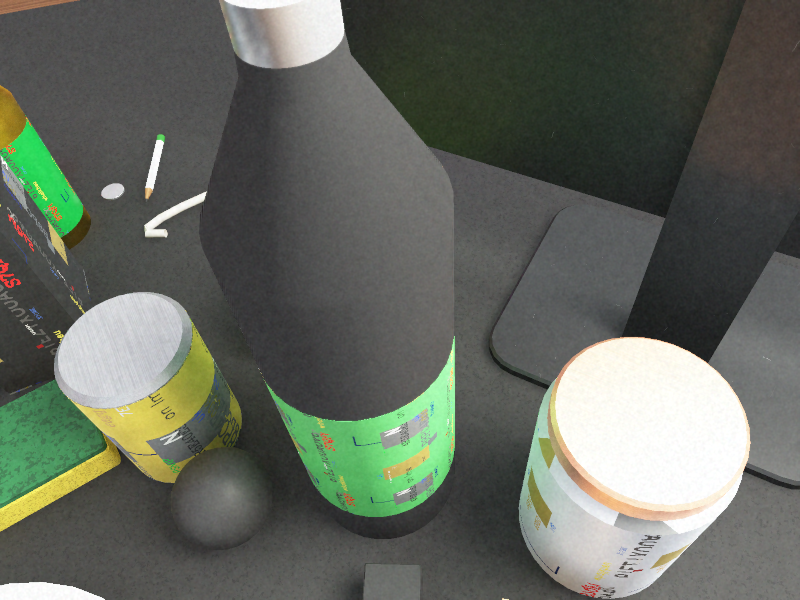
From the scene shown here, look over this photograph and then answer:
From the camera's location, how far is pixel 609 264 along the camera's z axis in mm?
481

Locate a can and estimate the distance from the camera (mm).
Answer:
[148,382], 329 mm

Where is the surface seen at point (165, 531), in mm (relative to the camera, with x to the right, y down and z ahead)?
(-143, 141, 393)

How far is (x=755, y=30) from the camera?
25.7 cm

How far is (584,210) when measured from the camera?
51.6 cm

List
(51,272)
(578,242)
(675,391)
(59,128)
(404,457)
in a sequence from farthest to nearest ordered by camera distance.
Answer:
(59,128) > (578,242) > (51,272) > (404,457) > (675,391)

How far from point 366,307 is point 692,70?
21.6 centimetres

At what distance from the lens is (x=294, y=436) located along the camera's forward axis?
0.300m

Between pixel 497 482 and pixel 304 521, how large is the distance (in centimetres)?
12.0

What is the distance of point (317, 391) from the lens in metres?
0.241

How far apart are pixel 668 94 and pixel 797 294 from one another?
218 millimetres

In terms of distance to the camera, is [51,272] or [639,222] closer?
[51,272]

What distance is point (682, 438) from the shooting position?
10.36 inches

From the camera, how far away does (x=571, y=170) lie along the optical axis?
0.390 metres

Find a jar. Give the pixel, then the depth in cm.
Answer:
[629,464], 25.8 cm

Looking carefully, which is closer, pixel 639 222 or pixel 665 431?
pixel 665 431

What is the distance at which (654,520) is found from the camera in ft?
0.852

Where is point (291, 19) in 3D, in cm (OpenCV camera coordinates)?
(-2.6, -6.7, 15.4)

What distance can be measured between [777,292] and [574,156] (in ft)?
0.644
